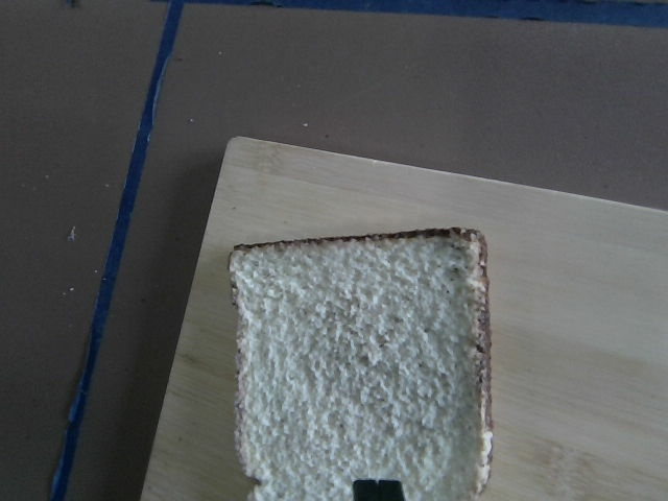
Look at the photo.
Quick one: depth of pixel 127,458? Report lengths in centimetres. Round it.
~25 cm
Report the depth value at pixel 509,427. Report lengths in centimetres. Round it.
~19 cm
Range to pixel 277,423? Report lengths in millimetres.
~202 mm
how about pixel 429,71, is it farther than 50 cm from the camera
nope
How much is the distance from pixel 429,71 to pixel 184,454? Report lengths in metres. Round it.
~0.21 m
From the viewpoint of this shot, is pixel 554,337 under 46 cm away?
yep
